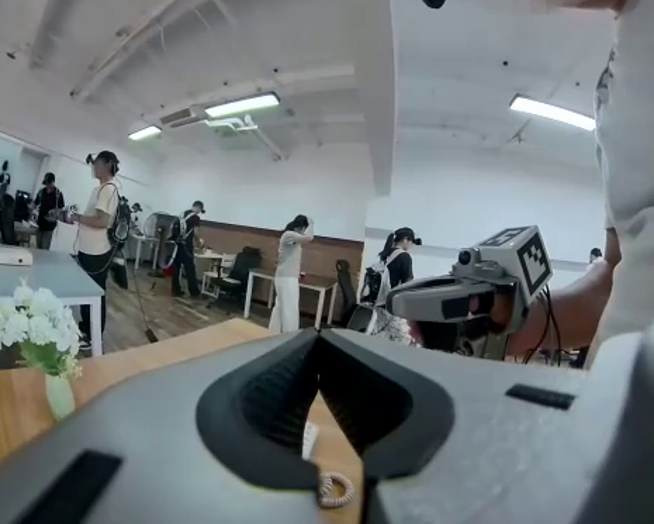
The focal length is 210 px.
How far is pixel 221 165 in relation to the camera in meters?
3.890

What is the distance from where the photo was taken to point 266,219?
3700mm

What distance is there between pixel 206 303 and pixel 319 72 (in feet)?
12.350

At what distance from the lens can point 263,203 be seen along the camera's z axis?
3701 mm

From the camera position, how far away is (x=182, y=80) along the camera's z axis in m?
2.117

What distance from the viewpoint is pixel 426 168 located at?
294.0 cm

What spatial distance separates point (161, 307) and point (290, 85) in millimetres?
3571

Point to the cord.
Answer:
(336, 488)

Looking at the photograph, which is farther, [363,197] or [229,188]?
[229,188]

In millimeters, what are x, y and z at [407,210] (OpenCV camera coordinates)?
(1226, -754, 3066)

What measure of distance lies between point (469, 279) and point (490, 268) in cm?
2.8

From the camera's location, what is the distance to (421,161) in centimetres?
294.7

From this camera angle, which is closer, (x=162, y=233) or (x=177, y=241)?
(x=177, y=241)

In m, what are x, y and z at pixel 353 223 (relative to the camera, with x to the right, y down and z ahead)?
(0.435, -0.616, 3.361)

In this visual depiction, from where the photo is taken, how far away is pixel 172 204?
4.239m

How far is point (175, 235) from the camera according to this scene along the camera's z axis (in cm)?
283.5

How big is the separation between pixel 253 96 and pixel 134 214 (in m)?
4.581
